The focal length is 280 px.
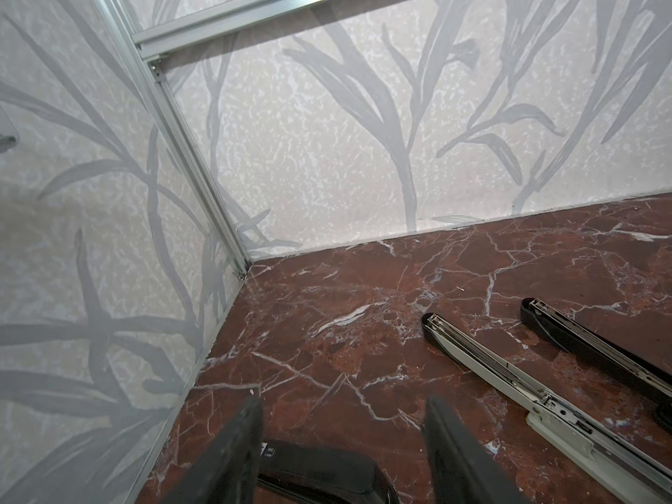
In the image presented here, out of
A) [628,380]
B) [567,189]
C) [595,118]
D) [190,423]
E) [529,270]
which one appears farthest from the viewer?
[567,189]

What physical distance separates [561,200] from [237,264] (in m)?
0.68

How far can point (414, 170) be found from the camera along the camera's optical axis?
53.6cm

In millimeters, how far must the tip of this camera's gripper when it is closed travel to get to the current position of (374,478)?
174

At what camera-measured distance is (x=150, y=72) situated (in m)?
0.45

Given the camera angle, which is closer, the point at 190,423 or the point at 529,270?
the point at 190,423

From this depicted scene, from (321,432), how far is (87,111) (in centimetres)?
48.8

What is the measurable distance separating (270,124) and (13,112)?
0.31 metres

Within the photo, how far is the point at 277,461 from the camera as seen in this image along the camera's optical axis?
0.873 feet

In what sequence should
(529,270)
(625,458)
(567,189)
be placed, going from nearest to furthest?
(625,458)
(529,270)
(567,189)

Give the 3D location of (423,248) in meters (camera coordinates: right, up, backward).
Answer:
(0.162, 0.007, -0.520)

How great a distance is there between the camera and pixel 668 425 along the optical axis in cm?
23.9

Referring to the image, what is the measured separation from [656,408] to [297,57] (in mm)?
590

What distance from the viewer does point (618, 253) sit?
15.77 inches

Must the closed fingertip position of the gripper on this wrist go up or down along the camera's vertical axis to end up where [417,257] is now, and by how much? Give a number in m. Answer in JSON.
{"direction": "up", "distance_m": 0.042}

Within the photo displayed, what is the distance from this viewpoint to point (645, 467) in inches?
8.21

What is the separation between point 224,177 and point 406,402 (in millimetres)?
494

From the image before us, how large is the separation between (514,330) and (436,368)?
0.363 ft

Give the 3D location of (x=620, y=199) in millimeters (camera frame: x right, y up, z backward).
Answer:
(503, 87, -486)

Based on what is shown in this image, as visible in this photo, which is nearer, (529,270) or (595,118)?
(529,270)

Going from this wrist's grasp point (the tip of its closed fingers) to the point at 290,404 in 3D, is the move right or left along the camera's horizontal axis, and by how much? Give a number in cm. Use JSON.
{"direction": "left", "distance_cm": 5.8}

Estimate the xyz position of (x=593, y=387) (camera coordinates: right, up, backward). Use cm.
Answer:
(26.2, -12.9, -28.0)

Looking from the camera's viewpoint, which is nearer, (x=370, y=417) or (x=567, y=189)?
(x=370, y=417)

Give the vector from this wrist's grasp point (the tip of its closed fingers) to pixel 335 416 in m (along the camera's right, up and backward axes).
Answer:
(-0.002, -0.125, -0.231)

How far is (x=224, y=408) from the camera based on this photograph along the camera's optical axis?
367mm

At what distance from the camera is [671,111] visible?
44.6 cm

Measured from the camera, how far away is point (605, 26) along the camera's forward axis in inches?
15.79
